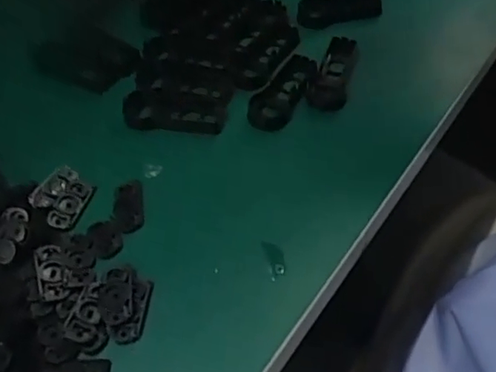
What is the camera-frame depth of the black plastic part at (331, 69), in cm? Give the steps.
Edges: (341, 36), (323, 111)
Real size across the line of sight ≈ 4.5 cm
Size in pixels = sqrt((341 - 323)^2 + (111 - 36)^2) = 77 px
Focal length ≈ 560 px
Depth = focal length * real size / size in pixels = 560 * 4.5 / 77 = 32.7 cm
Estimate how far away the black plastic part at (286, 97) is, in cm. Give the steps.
Edges: (301, 55), (258, 129)
Real size across the line of sight ≈ 4.9 cm
Size in pixels = sqrt((301 - 258)^2 + (129 - 55)^2) = 86 px
Depth = focal length * real size / size in pixels = 560 * 4.9 / 86 = 31.9 cm
